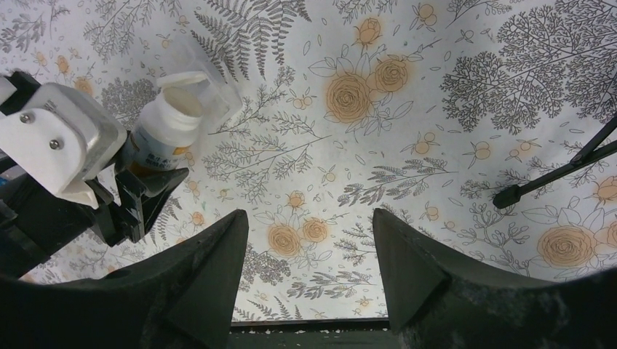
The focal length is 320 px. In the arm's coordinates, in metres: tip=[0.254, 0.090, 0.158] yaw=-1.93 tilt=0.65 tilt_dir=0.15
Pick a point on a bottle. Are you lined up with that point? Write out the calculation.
Bottle: pixel (164, 134)
Spot straight below the gripper: (370, 146)
Error right in the picture ≈ -0.158 m
Error up in the picture ≈ 0.017 m
Picture right, in the arm's axes = (cos(yaw), sin(yaw)) = (cos(-1.93), sin(-1.93)) = (-0.352, -0.936)
Picture up, in the arm's axes = (-sin(yaw), cos(yaw)) = (0.936, -0.352)
Move = error right × picture right + error up × picture up = -0.158 × (-0.352, -0.936) + 0.017 × (0.936, -0.352) = (0.072, 0.142) m
New position = tip + move = (0.254, 0.090) + (0.072, 0.142) = (0.326, 0.232) m
Distance to move = √(0.072² + 0.142²) = 0.159 m
Lined up (within 0.02 m)? 0.159 ≥ 0.02, so no
